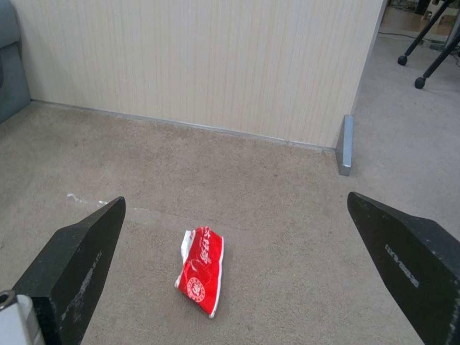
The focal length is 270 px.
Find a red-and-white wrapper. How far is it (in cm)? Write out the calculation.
Location: (197, 282)
Opposite edges: (195, 301), (207, 227)
Size in the image = sqrt((207 - 195)^2 + (301 - 227)^2) = 75 px
True size ≈ 15.0 cm
Depth = focal length * true size / size in the image = 270 * 15.0 / 75 = 54.0 cm
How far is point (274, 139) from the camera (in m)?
1.021
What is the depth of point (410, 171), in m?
0.974
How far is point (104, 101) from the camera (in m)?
1.025
